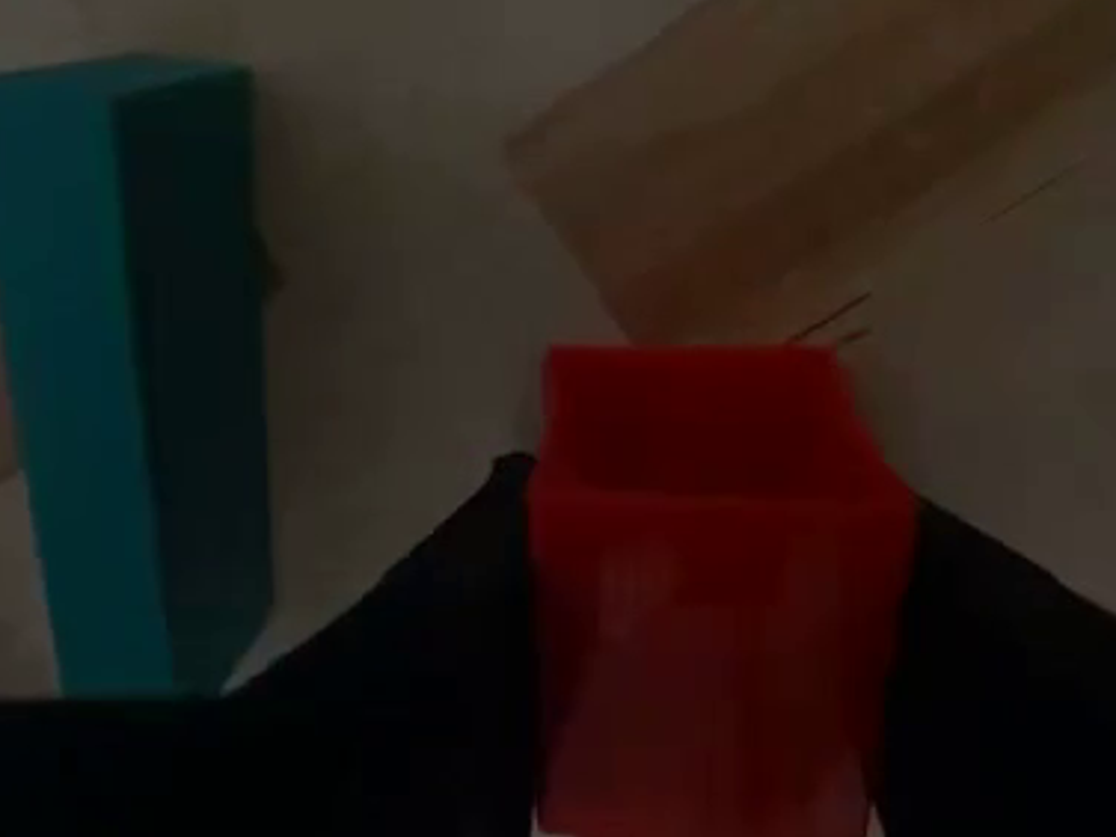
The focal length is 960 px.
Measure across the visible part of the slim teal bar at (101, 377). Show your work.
Physical size ≈ 2.6 cm
Opposite edges: (11, 382), (260, 370)
Size in pixels = √((260 - 11)² + (382 - 370)²) = 249 px
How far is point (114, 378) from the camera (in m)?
0.09
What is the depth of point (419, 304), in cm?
10.7
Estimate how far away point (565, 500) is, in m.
0.08
